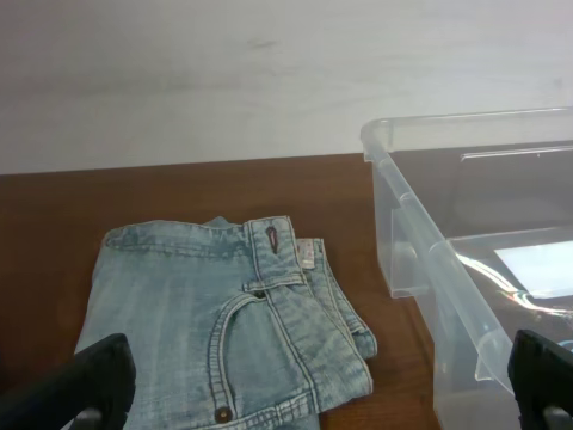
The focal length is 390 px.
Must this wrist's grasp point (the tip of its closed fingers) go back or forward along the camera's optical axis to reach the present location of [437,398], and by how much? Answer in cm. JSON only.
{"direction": "forward", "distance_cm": 15.6}

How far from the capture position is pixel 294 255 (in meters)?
0.35

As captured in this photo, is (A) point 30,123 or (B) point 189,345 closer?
(B) point 189,345

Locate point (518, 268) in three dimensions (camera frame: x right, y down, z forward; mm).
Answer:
(221, 51, 348)

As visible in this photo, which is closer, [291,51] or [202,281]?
[202,281]

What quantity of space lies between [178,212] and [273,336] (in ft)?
0.91

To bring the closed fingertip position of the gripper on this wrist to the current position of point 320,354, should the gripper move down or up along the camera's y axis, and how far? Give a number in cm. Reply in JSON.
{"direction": "down", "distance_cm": 5.7}

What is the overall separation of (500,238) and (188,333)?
32.0cm

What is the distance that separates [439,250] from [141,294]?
0.779 feet

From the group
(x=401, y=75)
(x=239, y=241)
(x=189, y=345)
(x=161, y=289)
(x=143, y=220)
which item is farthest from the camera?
(x=401, y=75)

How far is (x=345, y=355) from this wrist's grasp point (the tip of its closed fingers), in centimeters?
16.8

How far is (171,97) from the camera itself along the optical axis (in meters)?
0.58

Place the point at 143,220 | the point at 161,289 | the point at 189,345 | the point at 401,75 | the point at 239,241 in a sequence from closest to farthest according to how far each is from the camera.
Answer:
the point at 189,345
the point at 161,289
the point at 239,241
the point at 143,220
the point at 401,75

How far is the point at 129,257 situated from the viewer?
1.147 ft

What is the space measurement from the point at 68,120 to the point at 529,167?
0.61m

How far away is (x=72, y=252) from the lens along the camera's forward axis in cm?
44.6

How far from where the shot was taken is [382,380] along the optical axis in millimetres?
273

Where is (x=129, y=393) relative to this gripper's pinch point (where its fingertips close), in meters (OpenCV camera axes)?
(-0.047, 0.010, 0.003)

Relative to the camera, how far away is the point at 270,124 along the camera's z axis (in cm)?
59.8

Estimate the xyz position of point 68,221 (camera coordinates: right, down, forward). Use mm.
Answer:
(-269, 8, 507)

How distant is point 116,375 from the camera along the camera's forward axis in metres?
0.09

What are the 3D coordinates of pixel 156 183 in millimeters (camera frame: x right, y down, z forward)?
(-185, -45, 579)

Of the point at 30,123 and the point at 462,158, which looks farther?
the point at 30,123

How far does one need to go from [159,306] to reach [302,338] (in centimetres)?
11.7

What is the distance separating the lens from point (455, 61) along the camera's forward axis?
54.4 centimetres

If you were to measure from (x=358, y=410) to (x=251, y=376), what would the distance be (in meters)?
0.08

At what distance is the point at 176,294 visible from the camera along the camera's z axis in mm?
322
